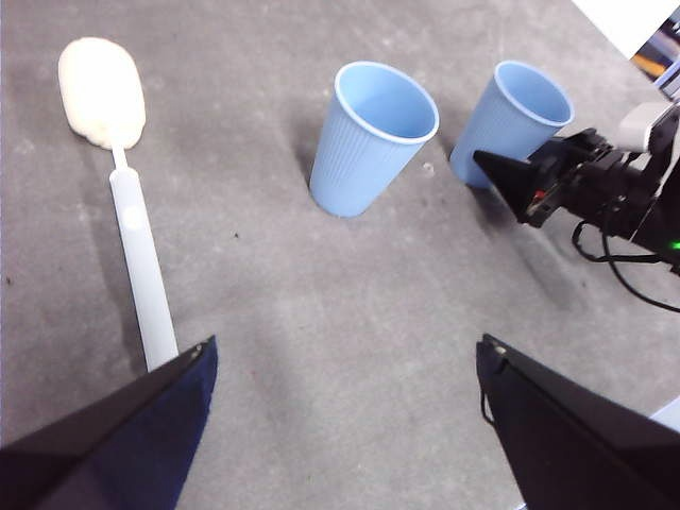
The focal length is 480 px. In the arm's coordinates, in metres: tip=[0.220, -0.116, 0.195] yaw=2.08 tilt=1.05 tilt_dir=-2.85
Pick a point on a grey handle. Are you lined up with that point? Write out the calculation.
Grey handle: at (143, 271)
Going straight down, the gripper lands at: (234, 495)
Error right in the image ≈ -0.077 m
Error up in the image ≈ 0.120 m
Image right, in the arm's axes = (cos(yaw), sin(yaw)) = (cos(2.08), sin(2.08)) = (-0.487, 0.873)
Image up, in the arm's axes = (-sin(yaw), cos(yaw)) = (-0.873, -0.487)
Move = error right × image right + error up × image up = -0.077 × (-0.487, 0.873) + 0.120 × (-0.873, -0.487) = (-0.067, -0.126) m
Target = tip + move = (0.220, -0.116) + (-0.067, -0.126) = (0.153, -0.242) m
Length of the move = √((-0.067)² + (-0.126)²) = 0.143 m
Lined up (within 0.02 m)? 0.143 ≥ 0.02, so no
